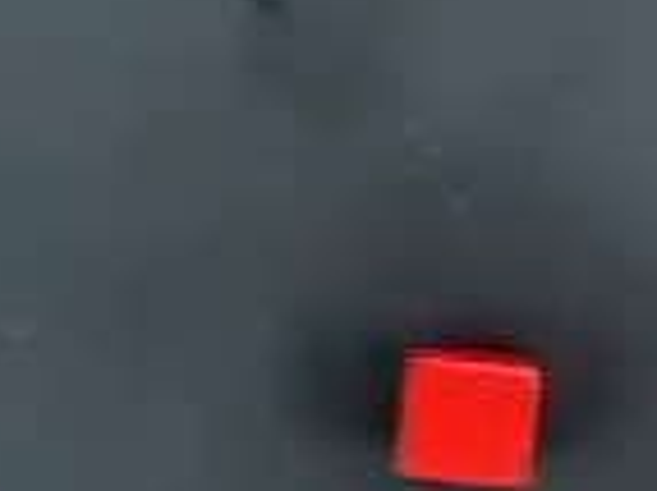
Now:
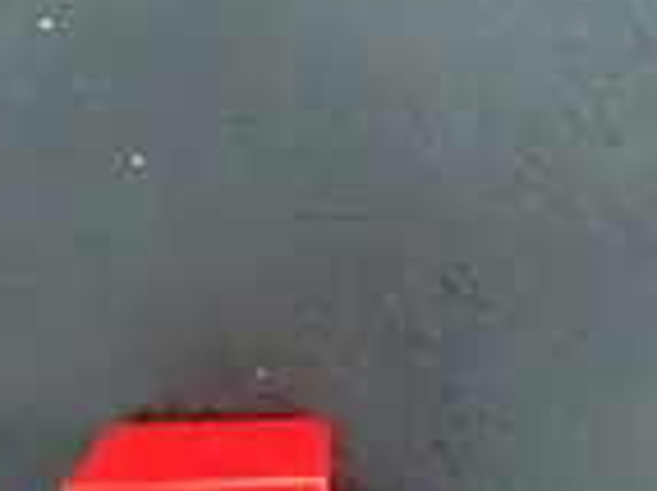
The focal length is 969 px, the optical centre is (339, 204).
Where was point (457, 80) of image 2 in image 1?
[627, 197]
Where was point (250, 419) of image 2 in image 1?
[495, 350]
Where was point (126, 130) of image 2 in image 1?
[459, 194]
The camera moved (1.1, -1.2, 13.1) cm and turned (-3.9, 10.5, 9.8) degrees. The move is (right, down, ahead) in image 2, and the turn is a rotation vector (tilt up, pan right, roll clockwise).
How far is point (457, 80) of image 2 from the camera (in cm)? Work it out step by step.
Same point in image 1: (627, 197)
Lens distortion: too large to triangulate
Estimated depth ≈ 13.1 cm
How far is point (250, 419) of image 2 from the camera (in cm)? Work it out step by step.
Same point in image 1: (495, 350)
Lens distortion: small
Without the rotation = (495, 350) rotated by (3.9, -10.5, -9.8) degrees = (333, 269)
Disparity in y = 269 - 419 = -150 px
Pixels from centre = 269 - 204 = 65 px
Depth = (focal length · move down - pixels from centre · move ahead) / disparity = (969 · (-1.2) - 65 · 13.1) / (-150) = (-1162.8 - 851.5) / (-150) = -2014.3 / (-150) = 13.4 cm
